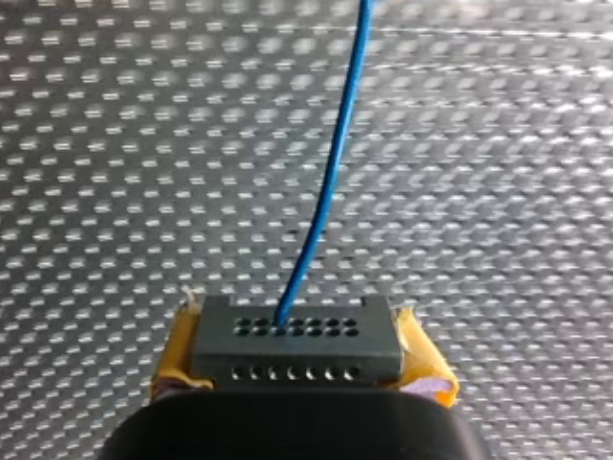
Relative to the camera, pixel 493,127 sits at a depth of 37 centimeters.
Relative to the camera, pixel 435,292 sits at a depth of 41 centimeters.
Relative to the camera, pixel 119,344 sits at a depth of 41 centimeters.
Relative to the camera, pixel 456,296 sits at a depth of 42 centimeters.
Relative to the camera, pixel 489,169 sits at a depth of 38 centimeters.
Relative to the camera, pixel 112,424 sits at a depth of 44 centimeters.
